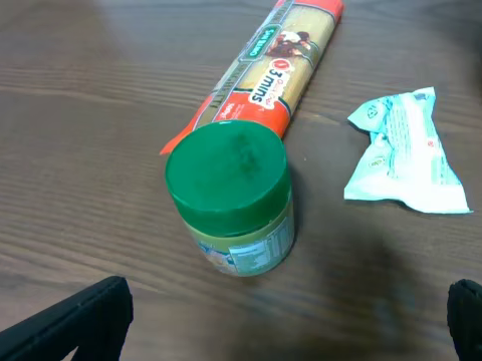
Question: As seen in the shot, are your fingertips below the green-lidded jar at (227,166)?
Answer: yes

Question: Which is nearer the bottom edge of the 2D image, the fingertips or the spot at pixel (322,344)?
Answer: the spot at pixel (322,344)

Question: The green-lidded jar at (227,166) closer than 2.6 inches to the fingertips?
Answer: no

